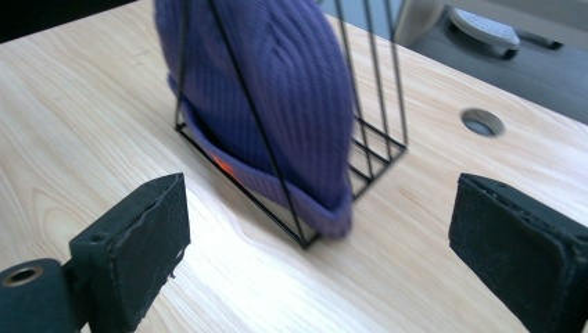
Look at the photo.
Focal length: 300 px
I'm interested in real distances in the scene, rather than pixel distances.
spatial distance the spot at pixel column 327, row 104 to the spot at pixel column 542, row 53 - 198 centimetres
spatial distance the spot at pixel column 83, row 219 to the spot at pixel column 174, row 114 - 14 centimetres
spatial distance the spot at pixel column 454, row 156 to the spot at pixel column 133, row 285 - 33 centimetres
